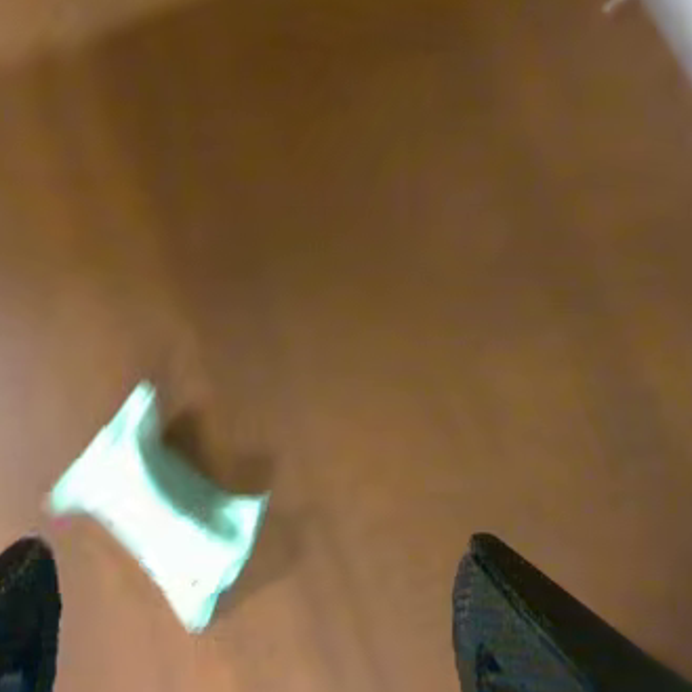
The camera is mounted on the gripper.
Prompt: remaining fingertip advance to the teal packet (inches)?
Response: approximately 9.2 inches

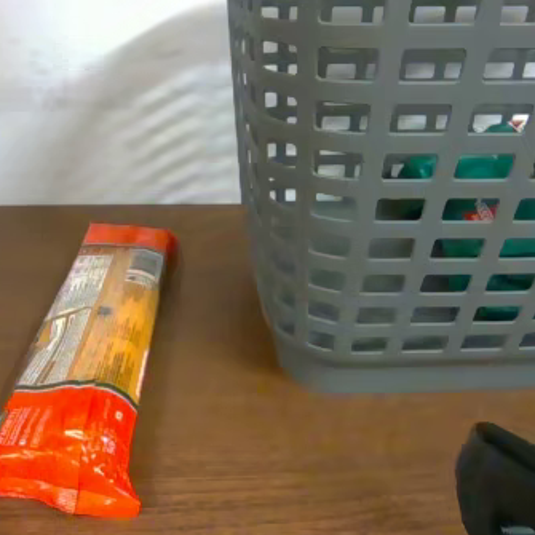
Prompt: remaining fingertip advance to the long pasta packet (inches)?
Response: approximately 7.3 inches

